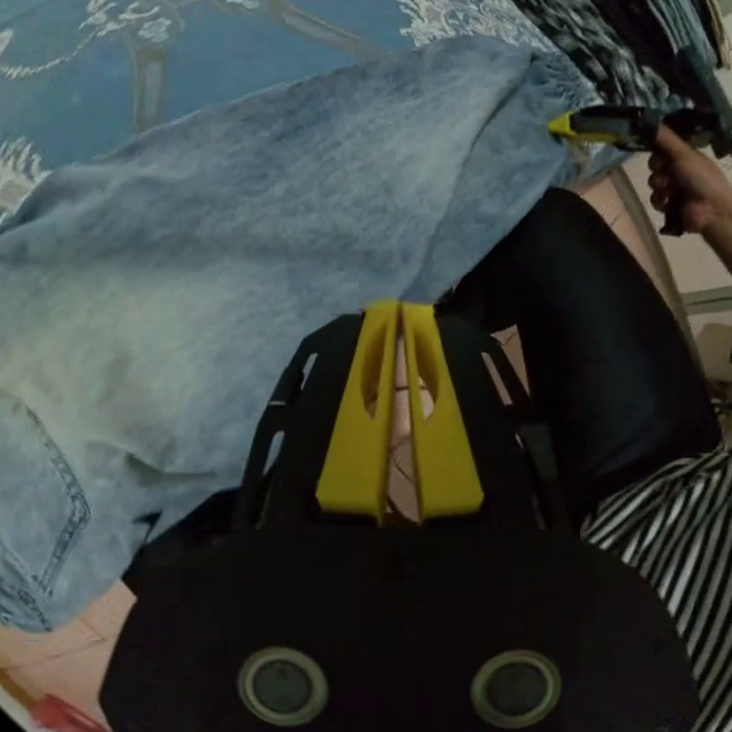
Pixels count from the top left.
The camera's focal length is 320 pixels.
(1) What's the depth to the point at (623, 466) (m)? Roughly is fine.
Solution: ~0.28 metres
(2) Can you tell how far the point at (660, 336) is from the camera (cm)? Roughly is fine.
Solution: ~30 centimetres
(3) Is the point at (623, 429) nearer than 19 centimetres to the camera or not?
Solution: No
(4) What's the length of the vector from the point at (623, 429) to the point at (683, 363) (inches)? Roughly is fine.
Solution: ~5 inches
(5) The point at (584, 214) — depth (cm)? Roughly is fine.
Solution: ~39 centimetres
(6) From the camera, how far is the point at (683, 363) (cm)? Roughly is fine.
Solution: ~29 centimetres
